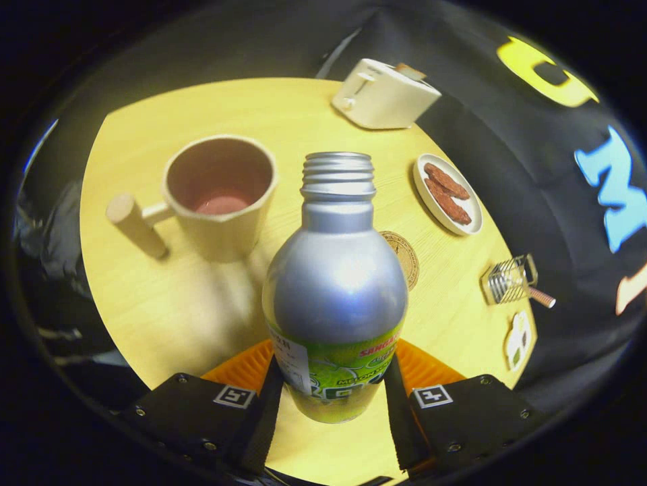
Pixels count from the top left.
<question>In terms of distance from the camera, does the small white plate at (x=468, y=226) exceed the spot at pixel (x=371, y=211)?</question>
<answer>yes</answer>
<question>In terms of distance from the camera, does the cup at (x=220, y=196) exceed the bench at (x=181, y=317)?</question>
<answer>yes</answer>
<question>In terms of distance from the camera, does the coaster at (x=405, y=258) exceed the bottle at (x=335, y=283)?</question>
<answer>yes</answer>
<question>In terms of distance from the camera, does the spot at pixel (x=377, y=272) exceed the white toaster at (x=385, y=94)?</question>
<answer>no</answer>
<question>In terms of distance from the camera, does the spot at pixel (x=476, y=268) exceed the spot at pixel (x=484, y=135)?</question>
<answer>no</answer>
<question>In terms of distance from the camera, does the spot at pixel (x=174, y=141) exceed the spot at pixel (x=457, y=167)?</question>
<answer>no</answer>
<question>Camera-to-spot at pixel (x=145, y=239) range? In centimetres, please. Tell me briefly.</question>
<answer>Around 13.8 centimetres.</answer>
